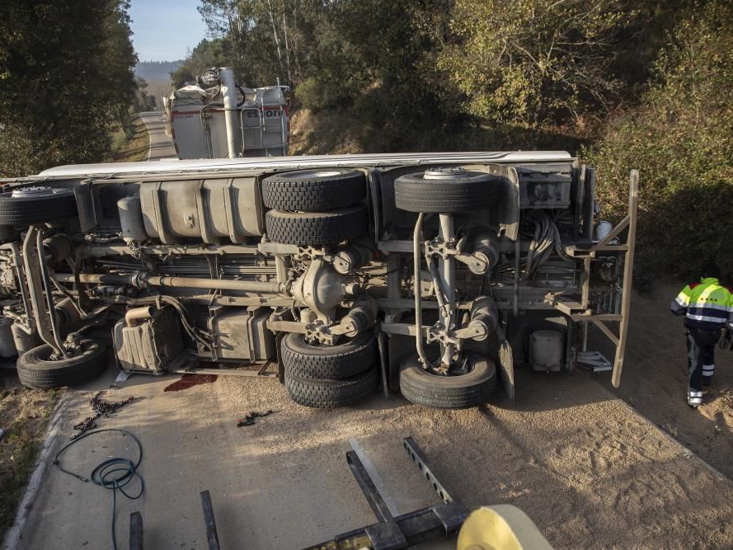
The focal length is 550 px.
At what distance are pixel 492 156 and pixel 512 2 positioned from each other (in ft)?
30.4

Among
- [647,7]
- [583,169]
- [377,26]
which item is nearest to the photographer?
[583,169]

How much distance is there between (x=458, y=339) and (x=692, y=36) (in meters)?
11.2

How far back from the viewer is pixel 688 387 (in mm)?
6521

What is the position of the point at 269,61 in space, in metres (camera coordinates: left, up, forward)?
(5.58, 12.24, 31.80)

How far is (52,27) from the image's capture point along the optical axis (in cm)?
1884

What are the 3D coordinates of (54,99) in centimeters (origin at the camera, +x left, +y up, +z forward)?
(1108, 624, 1975)

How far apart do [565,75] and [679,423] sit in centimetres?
1228

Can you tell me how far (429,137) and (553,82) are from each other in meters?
6.27

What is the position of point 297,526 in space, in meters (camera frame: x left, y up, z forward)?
(0.58, -2.11, 4.65)

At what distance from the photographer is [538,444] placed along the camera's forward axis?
5.56 meters

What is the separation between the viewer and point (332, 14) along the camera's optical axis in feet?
78.8

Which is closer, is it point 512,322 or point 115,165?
point 512,322

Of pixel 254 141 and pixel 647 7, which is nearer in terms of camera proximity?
pixel 254 141

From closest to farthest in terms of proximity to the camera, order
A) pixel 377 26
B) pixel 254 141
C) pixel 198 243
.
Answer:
1. pixel 198 243
2. pixel 254 141
3. pixel 377 26

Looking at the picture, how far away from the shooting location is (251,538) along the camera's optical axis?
4.56 meters

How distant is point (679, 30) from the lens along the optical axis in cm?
1335

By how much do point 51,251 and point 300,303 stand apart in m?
3.59

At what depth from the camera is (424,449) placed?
5541 millimetres

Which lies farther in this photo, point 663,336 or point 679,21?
point 679,21

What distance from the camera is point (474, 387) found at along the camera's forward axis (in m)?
5.81

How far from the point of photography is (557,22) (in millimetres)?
14809

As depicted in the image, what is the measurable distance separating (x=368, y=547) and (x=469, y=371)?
2.80 meters
